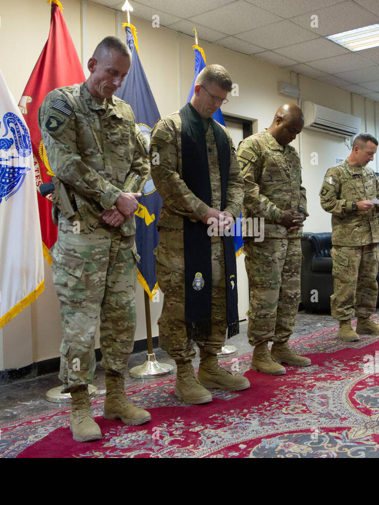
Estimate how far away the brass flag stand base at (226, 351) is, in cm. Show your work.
Edges: (216, 354), (237, 351)
True size ~ 16.2 cm
Size in pixels = sqrt((237 - 216)**2 + (354 - 351)**2) = 21 px
Focal length ~ 500 px
Distance from the camera = focal length * true size / size in pixels = 500 * 16.2 / 21 = 385.7 cm
